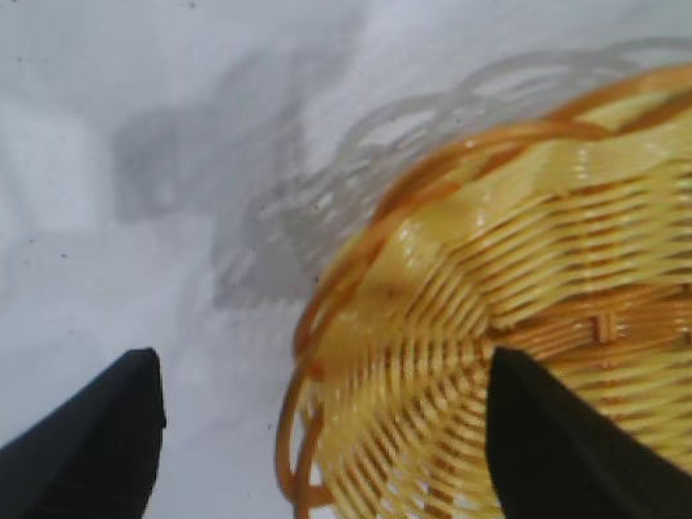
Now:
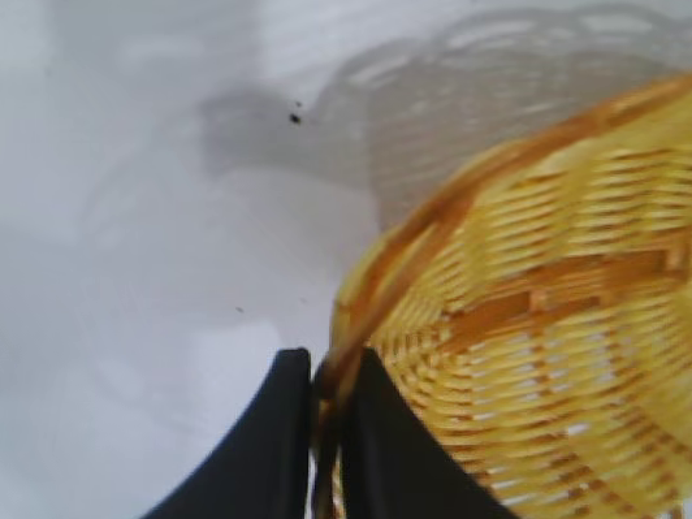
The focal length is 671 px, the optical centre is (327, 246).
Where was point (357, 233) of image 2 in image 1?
hidden
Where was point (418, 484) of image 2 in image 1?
on the gripper
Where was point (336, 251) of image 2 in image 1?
hidden
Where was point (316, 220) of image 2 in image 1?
hidden
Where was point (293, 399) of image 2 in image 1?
on the gripper
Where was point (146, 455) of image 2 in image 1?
out of view
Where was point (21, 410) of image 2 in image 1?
out of view
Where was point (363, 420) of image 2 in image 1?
on the gripper
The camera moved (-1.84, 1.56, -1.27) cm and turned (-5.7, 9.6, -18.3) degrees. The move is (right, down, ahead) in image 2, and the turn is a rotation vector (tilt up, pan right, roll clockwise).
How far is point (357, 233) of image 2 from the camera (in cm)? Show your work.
In image 1: hidden, so can't triangulate
Depth by eye ≈ 20.2 cm
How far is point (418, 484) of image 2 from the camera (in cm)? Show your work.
In image 1: it moves with the camera, so can't triangulate
Depth by eye ≈ 7.9 cm
